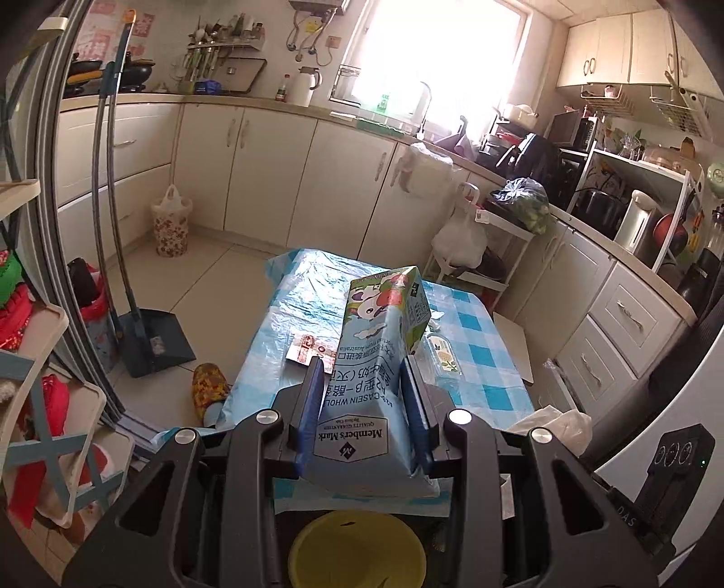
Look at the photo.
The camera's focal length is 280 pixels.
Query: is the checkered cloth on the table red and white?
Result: No, it's blue and white.
Query: Any idea how far the dustpan @ (154, 339) is from the milk carton @ (378, 362) in centimetres? No need to be exact.
Result: 97
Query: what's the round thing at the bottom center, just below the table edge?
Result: It's a yellow bin or bucket.
Query: what is distance of the tabletop @ (474, 362) to the camera
Answer in centimetres. No need to be exact.
Result: 50
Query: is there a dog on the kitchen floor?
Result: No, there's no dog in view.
Query: Which is closer: the milk carton @ (378, 362), the dustpan @ (154, 339)?
Result: milk carton
Query: Need depth of the point at (130, 244) from the camera. Answer in centimetres. No need to be exact.
Result: 102
